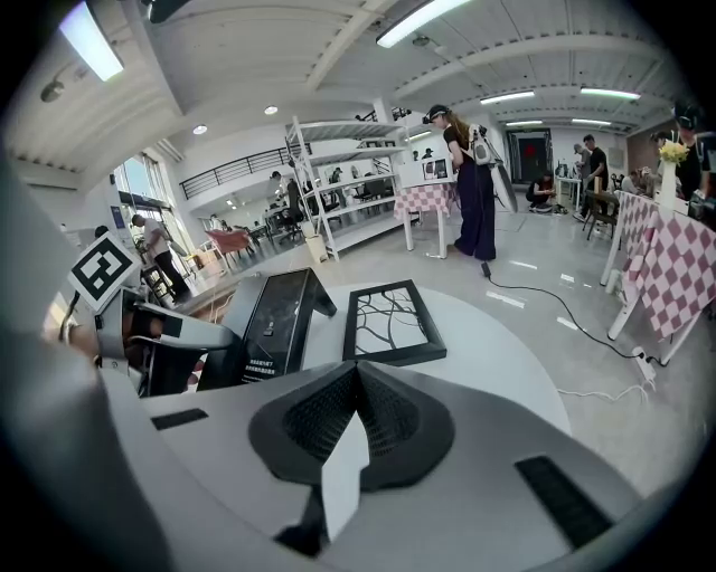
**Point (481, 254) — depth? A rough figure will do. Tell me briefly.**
About 1.5 metres from the camera.

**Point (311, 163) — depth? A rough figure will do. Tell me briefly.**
About 2.1 metres from the camera.

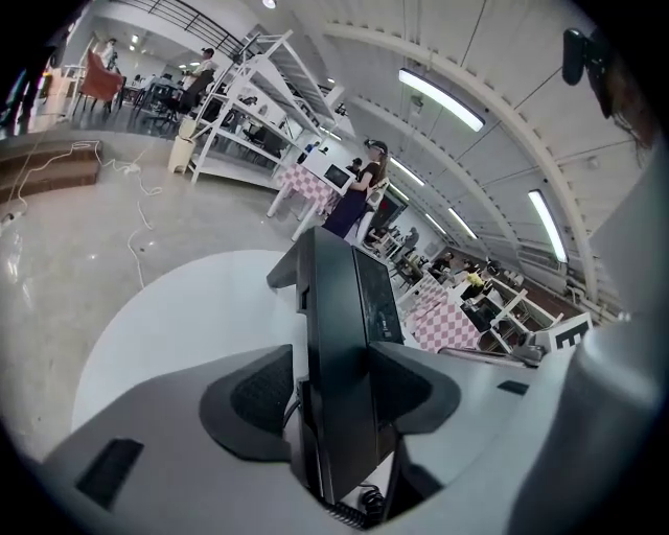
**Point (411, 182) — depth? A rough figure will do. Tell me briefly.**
About 4.7 metres from the camera.

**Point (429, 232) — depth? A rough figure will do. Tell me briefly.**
About 4.8 metres from the camera.

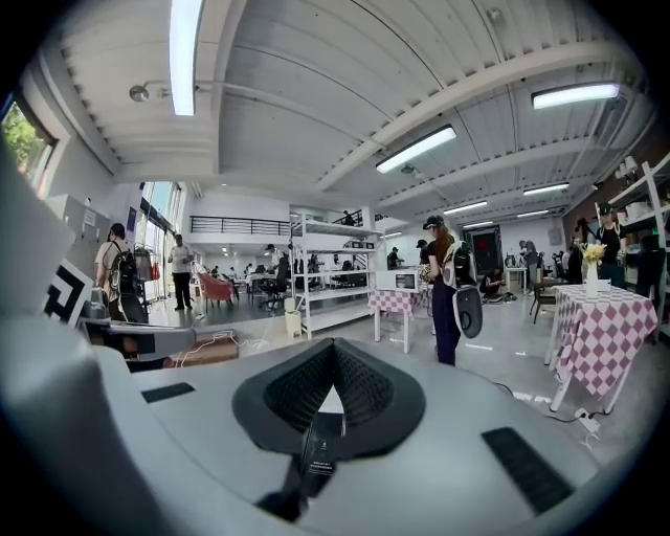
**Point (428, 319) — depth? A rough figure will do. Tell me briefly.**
About 2.7 metres from the camera.

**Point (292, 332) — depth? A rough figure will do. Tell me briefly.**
About 2.4 metres from the camera.

